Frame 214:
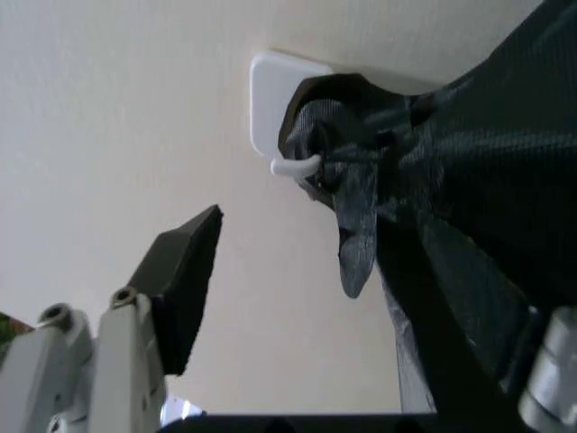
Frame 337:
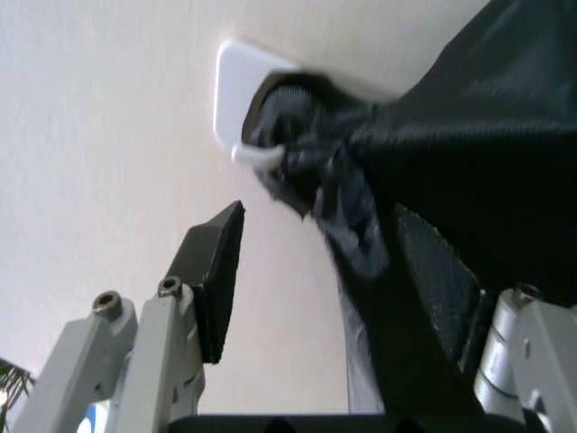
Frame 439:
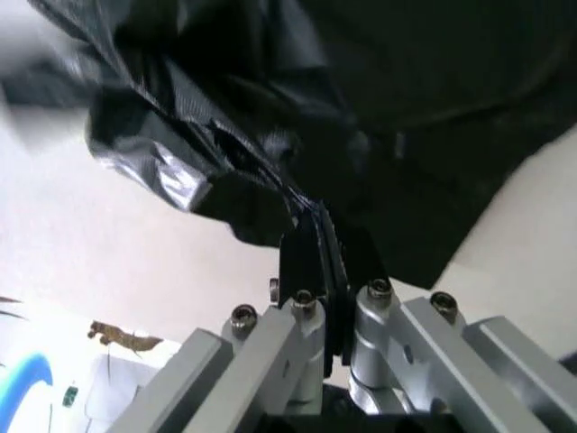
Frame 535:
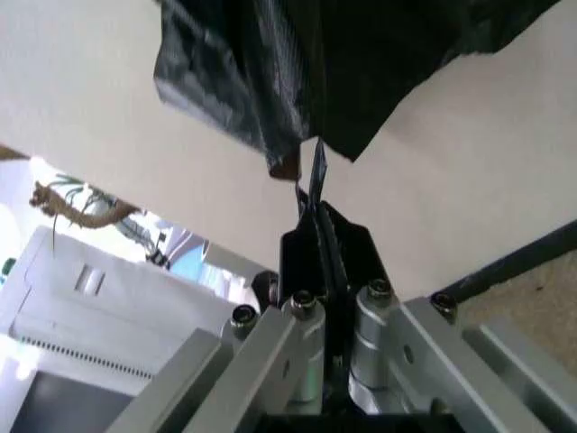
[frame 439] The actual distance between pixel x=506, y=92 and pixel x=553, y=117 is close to 4 centimeters.
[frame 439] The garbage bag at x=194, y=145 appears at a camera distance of 21 centimeters.
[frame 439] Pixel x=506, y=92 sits 22 centimeters from the camera.
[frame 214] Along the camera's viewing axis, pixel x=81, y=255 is 37 centimeters out.
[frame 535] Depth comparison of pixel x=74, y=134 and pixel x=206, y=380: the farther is pixel x=74, y=134.
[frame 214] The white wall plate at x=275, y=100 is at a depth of 17 centimeters.
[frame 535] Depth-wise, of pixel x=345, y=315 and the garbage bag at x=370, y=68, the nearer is pixel x=345, y=315.
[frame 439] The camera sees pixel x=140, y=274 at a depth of 46 centimeters.
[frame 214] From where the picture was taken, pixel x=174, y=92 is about 19 centimeters away.
